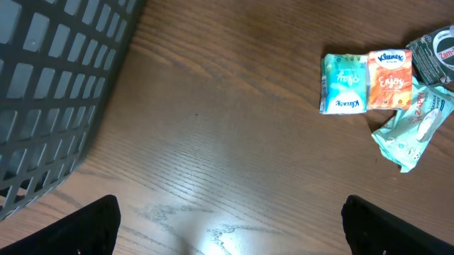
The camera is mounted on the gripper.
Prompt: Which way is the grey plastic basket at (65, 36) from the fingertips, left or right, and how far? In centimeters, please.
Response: I'd say 13.1 cm to the left.

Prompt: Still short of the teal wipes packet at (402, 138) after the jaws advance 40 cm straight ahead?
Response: nope

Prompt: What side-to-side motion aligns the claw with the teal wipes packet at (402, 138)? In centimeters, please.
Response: 21.6 cm to the right, more or less.

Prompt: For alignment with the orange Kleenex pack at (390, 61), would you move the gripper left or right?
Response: Right, that's it.

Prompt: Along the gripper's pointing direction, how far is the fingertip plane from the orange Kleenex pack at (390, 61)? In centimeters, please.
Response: 21.8 cm more.

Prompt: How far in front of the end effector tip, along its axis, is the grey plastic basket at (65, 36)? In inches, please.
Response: 5.0 in from the fingertips.

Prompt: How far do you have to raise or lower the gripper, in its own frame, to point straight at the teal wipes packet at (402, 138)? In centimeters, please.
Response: Shift 6.4 cm down.

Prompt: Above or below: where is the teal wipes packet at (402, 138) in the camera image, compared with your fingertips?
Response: The teal wipes packet at (402, 138) appears above the fingertips in the camera image.

